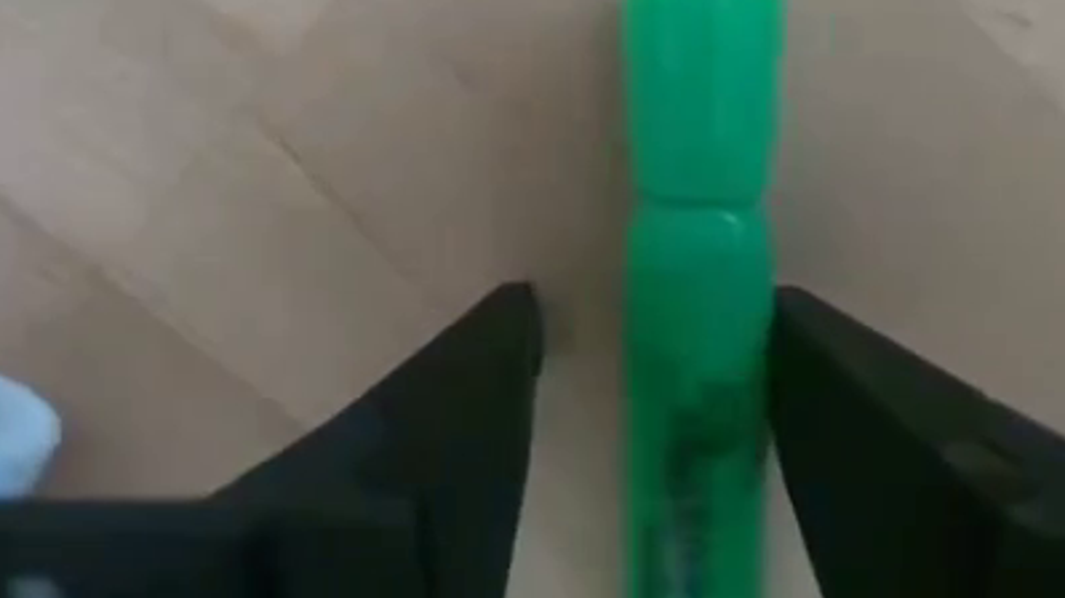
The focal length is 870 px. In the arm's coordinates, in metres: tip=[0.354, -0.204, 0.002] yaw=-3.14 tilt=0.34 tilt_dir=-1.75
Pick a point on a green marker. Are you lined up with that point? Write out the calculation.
Green marker: pixel (695, 329)
Where the gripper would land: (653, 341)
Gap right in the picture: about 0.002 m
Gap up in the picture: about 0.005 m
Picture right, in the arm's axes = (cos(yaw), sin(yaw)) = (cos(-3.14), sin(-3.14)) = (-1.000, -0.002)
Picture up, in the arm's axes = (-sin(yaw), cos(yaw)) = (0.002, -1.000)
Move = gap right * picture right + gap up * picture up = 0.002 * (-1.000, -0.002) + 0.005 * (0.002, -1.000) = (-0.002, -0.005) m
Target = tip + move = (0.354, -0.204) + (-0.002, -0.005) = (0.352, -0.209) m
Distance to move = sqrt((-0.002)^2 + (-0.005)^2) = 0.005 m
Lined up (within 0.02 m)? 0.005 < 0.02, so yes
